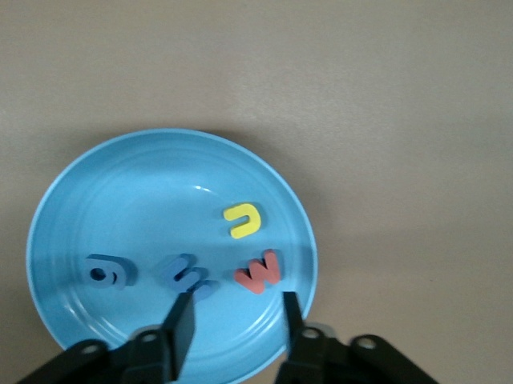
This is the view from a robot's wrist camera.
1. I'm trying to aim at the blue plate at (143, 200) — tell me the sideways and up/down shift.
71mm left, 47mm up
2. How far forward along the tool axis does the blue plate at (143, 200) sit relative to the gripper's fingertips?
66mm
